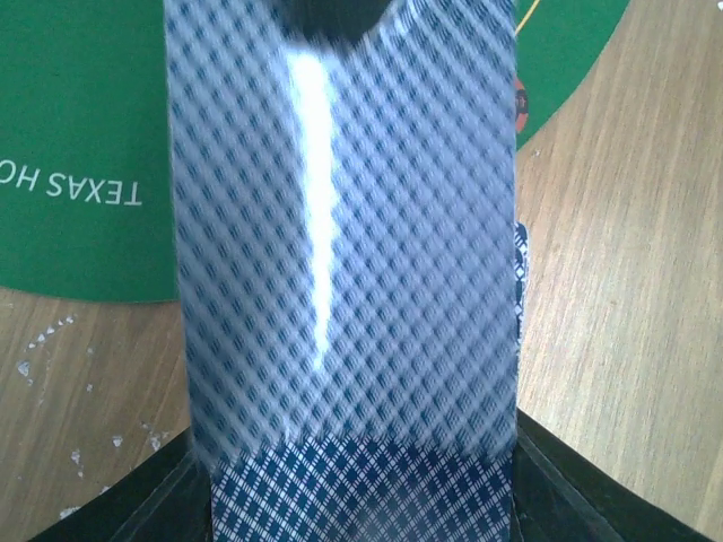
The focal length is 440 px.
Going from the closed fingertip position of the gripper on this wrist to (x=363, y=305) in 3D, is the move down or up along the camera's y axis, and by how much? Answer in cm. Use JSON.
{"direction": "up", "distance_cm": 2.9}

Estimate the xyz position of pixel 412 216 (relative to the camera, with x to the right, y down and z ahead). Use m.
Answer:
(0.009, -0.010, 0.076)

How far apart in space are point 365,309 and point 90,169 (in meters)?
0.174

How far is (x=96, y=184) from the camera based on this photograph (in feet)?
0.630

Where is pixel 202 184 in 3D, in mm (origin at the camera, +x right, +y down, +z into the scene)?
(-25, -15, 71)

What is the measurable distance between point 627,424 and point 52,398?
238 millimetres

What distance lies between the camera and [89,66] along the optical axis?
19.9 cm

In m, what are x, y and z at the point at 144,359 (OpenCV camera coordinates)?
(-0.091, 0.035, 0.185)

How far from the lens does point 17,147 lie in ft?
0.639

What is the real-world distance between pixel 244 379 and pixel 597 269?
16.4cm

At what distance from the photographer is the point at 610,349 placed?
0.596 feet

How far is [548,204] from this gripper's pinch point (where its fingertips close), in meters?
0.139

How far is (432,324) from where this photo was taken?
7.7 centimetres

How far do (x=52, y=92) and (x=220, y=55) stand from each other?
18.0 cm

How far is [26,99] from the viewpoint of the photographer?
7.77 inches

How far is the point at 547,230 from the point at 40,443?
0.230 meters

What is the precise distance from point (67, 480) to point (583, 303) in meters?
0.225

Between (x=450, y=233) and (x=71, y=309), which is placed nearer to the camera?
(x=450, y=233)

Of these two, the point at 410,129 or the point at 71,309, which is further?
the point at 71,309

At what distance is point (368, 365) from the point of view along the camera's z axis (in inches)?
3.05

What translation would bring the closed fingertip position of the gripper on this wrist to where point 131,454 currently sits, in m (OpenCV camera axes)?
(-0.095, 0.039, 0.085)

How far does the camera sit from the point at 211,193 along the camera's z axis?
0.235 ft

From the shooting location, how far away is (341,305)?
77 millimetres

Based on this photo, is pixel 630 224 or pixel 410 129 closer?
pixel 410 129

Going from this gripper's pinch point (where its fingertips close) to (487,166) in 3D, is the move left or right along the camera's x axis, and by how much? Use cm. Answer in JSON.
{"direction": "right", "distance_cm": 2.1}
